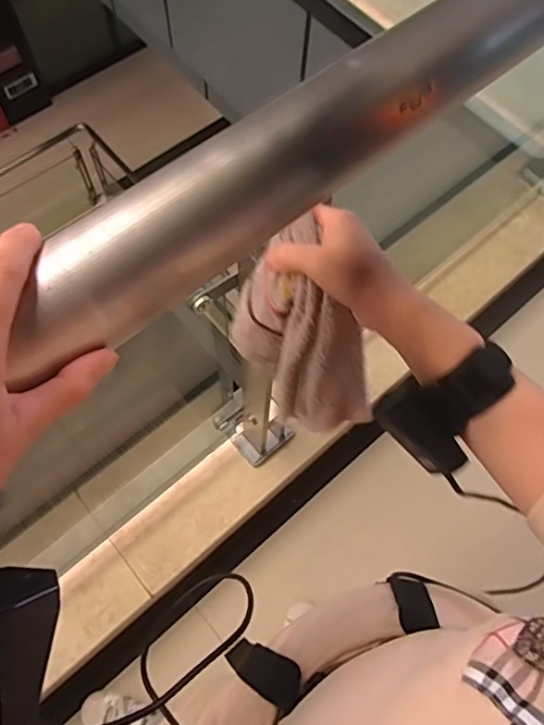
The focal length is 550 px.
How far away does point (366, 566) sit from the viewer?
3.942ft

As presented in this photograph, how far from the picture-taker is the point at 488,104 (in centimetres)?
160.3

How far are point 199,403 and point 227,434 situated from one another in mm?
120

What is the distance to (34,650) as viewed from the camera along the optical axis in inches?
10.19

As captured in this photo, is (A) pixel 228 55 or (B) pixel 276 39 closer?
(B) pixel 276 39

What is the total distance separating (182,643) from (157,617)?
0.381 feet

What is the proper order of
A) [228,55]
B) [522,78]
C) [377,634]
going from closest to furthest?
1. [377,634]
2. [522,78]
3. [228,55]

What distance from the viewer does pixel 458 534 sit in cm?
120.7

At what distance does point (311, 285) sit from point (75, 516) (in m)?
0.940

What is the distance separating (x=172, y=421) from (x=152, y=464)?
0.137 m

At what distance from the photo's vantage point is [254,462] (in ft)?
3.983

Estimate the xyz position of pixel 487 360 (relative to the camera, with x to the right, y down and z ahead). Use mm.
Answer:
(146, -2, 377)

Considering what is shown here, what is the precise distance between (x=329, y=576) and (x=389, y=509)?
0.645 ft

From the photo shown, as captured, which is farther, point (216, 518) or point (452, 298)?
point (452, 298)

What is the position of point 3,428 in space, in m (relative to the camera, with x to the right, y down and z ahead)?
(-0.114, 0.028, 0.235)

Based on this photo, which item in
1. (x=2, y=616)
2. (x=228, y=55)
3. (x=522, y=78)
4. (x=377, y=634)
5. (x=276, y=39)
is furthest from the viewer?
(x=228, y=55)

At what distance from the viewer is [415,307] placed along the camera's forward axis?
383mm

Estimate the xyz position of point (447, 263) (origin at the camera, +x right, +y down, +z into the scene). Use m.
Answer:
(0.440, -0.250, 1.393)

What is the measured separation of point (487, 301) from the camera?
4.592ft

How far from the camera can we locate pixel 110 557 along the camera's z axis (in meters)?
1.143

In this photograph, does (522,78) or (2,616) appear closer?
(2,616)

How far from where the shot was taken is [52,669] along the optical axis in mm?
1054

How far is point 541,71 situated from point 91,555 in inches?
63.87
